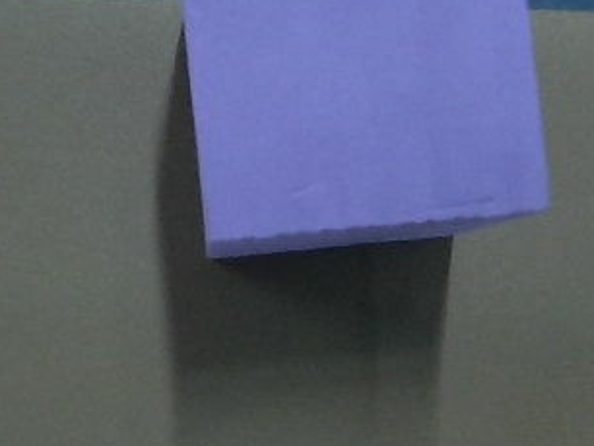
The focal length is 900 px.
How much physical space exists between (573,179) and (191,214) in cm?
9.2

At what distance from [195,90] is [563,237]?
0.108 m

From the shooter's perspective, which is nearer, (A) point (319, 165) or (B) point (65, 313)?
(A) point (319, 165)

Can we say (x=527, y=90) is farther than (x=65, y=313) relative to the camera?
No

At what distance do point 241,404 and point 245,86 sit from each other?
8.6cm

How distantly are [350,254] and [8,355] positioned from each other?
0.280 ft

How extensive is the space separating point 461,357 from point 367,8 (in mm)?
94

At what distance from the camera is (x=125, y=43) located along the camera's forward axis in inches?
8.51

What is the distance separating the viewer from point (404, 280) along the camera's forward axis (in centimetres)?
21.9

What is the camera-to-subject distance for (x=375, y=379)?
0.216 metres

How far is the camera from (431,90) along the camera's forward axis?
0.161 m

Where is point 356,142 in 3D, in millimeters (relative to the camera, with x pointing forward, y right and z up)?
(159, 10, 14)

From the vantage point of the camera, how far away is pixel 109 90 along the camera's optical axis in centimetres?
21.5

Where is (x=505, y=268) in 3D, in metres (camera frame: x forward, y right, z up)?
(0.222, 0.050, -0.011)

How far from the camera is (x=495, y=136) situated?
161 mm

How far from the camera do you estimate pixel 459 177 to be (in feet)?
0.525

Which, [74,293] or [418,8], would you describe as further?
[74,293]

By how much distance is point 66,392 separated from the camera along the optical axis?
207mm

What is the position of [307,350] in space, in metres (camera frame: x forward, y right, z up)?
(0.215, 0.002, -0.030)

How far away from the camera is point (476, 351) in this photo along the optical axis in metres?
0.219

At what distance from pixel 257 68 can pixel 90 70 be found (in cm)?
7.1
